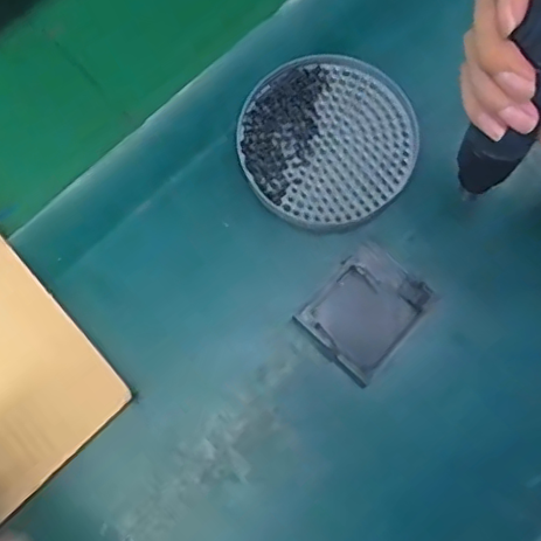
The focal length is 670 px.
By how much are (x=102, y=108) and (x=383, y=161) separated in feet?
0.67

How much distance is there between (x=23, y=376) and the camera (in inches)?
16.54

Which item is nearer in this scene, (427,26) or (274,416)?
(274,416)

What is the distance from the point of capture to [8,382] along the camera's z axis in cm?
42.2

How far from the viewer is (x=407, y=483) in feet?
1.36

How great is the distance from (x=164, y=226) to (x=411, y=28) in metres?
0.22

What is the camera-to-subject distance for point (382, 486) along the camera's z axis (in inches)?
16.31

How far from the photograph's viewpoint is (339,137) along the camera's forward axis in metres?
0.44

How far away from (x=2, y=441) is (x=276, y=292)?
0.18 m

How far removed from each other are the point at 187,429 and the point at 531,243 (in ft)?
0.80

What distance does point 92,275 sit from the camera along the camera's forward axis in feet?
1.44

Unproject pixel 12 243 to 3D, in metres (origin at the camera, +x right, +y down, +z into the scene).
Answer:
(-0.169, -0.018, 0.438)

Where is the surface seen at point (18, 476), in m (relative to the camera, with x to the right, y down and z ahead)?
(-0.145, 0.117, 0.397)

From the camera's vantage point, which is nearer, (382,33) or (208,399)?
(208,399)

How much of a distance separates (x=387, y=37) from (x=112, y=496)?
1.144 feet

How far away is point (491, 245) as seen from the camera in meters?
0.44

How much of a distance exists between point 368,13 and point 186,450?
0.32 m

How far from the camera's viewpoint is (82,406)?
40.7 centimetres

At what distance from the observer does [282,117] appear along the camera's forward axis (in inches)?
17.26

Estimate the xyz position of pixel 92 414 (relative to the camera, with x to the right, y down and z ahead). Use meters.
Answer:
(-0.105, 0.084, 0.404)
